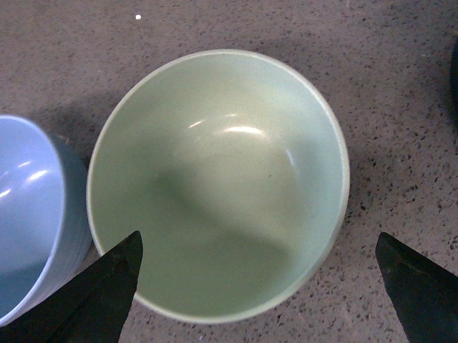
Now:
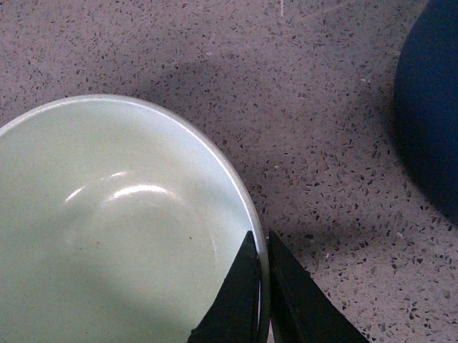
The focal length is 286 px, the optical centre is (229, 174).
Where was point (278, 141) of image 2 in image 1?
[345, 102]
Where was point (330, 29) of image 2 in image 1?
[397, 13]
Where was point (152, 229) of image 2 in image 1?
[236, 165]
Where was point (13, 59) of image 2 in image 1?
[130, 35]
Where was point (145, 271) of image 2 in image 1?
[229, 197]
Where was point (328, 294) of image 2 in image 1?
[379, 225]
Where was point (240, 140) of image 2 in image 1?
hidden
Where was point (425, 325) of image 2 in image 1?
out of view
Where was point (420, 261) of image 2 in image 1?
out of view
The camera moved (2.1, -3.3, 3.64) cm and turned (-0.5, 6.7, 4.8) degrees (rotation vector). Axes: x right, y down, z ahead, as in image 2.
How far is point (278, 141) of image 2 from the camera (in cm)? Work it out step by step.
Match in image 1: (345, 102)
Lens distortion: small
Without the rotation = (345, 102) rotated by (0.5, -6.7, -4.8) degrees = (302, 94)
Shift in y = 94 − 141 = -47 px
Pixels from centre = 94 − 174 = -80 px
Depth = (focal length × move down − pixels from centre × move ahead) ÷ shift = (286 × (-3.3) − (-80) × 3.64) ÷ (-47) = (-943.8 − (-291.2)) ÷ (-47) = -652.6 ÷ (-47) = 13.9 cm
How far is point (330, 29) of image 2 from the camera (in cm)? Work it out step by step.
Match in image 1: (397, 13)
Lens distortion: small
Without the rotation = (397, 13) rotated by (0.5, -6.7, -4.8) degrees = (342, 7)
Shift in y = 7 − 29 = -22 px
Pixels from centre = 7 − 174 = -167 px
Depth = (focal length × move down − pixels from centre × move ahead) ÷ shift = (286 × (-3.3) − (-167) × 3.64) ÷ (-22) = (-943.8 − (-607.88)) ÷ (-22) = -335.92 ÷ (-22) = 15.3 cm
